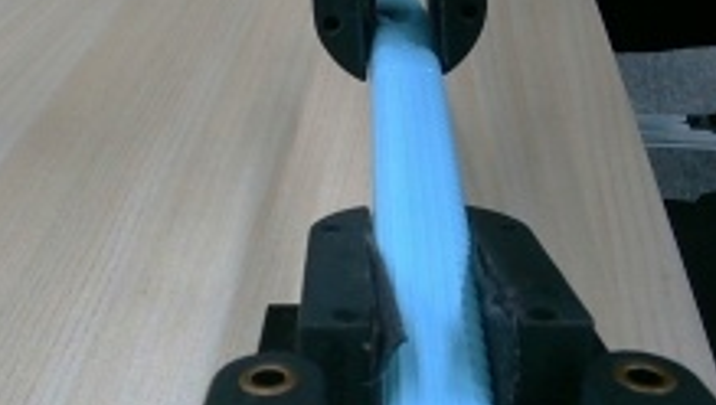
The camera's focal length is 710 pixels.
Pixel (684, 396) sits 6.3 cm from the camera.
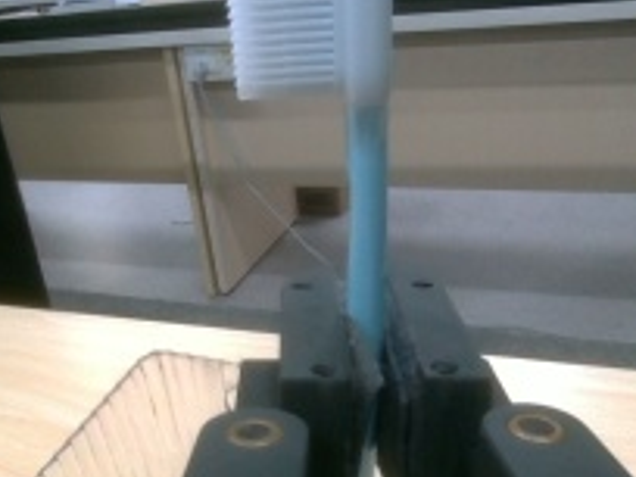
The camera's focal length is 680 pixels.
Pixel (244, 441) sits 6.9 cm from the camera.
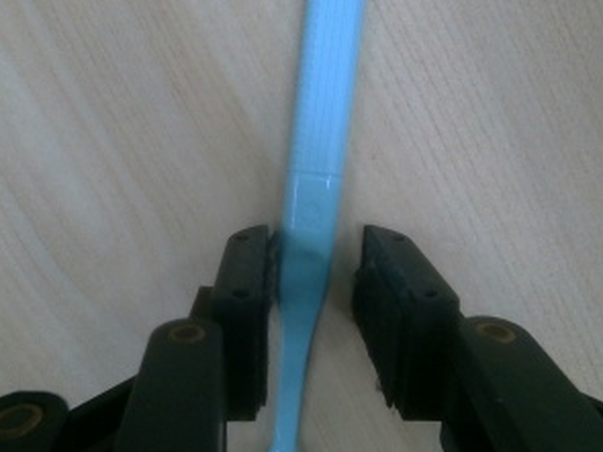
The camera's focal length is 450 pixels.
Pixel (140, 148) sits 10.3 cm from the camera.
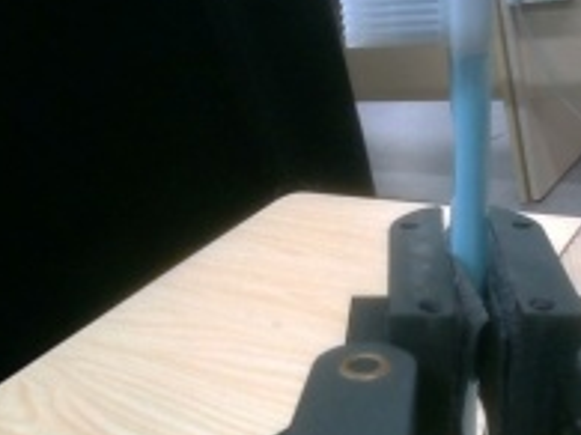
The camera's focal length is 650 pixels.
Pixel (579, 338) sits 7.2 cm from the camera.
